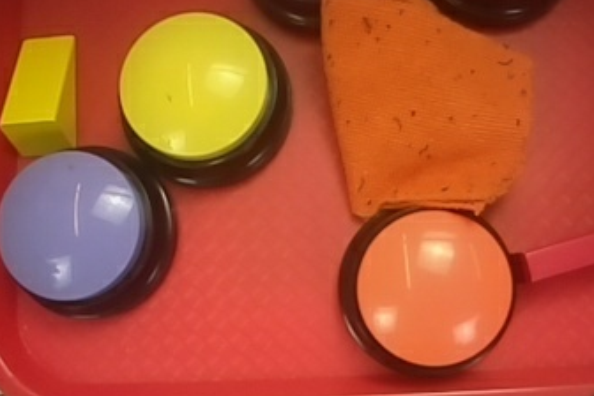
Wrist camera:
Operator: Which direction should a lid resting on the yellow button near (198, 87) be shifted in the image to cover the yellow wedge instead, left or right?
a) left
b) right
Robot: a
Operator: Would swinging the camera left bring the purple button near (73, 223) closer to the middle of the image?
a) no
b) yes
Robot: b
Operator: After turning the printed photo 180 degrees, which side of the orange button near (428, 287) is the yellow button near (198, 87) on, left or right?
a) right
b) left
Robot: a
Operator: If a spotlight crossed the photo starting at the right edge, would it light the folded orange cloth near (421, 99) after or before lighting the centre?
a) after
b) before
Robot: b
Operator: Suppose something hits the orange button near (428, 287) on the side next to the yellow wedge. Does the orange button near (428, 287) move left or right in the image?
a) left
b) right
Robot: b
